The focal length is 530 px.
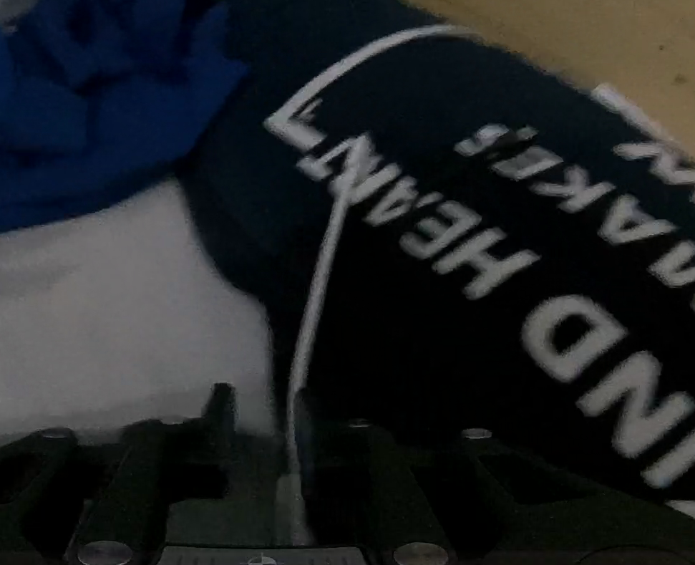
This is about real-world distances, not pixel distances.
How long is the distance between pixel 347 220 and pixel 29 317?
0.568 feet

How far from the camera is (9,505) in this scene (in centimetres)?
5.6

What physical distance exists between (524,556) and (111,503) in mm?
54

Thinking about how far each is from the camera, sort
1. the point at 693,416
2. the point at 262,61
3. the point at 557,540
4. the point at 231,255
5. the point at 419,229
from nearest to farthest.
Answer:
the point at 557,540 < the point at 693,416 < the point at 419,229 < the point at 231,255 < the point at 262,61

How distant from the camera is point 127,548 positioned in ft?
0.176

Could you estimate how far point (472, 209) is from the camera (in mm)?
239

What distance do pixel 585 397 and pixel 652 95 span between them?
0.370m

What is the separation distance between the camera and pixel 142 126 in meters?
0.354

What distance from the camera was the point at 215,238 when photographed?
1.034ft

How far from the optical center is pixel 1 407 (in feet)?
0.669

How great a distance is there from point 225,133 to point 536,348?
258 millimetres

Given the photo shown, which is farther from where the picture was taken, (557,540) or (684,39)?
(684,39)

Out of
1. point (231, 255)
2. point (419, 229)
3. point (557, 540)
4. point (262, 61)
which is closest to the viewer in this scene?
point (557, 540)

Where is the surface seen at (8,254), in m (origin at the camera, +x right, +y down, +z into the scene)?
(-0.197, -0.016, 0.269)

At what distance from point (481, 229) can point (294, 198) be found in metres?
0.113

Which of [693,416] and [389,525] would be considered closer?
[389,525]

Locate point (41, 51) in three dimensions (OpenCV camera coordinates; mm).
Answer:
(-248, -194, 361)

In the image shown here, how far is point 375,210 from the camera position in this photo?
260 millimetres

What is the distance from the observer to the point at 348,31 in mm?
366

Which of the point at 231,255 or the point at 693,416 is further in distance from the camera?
the point at 231,255

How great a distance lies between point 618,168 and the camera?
239mm

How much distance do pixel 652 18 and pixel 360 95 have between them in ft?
0.977

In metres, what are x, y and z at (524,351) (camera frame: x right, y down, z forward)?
(0.066, 0.025, 0.190)
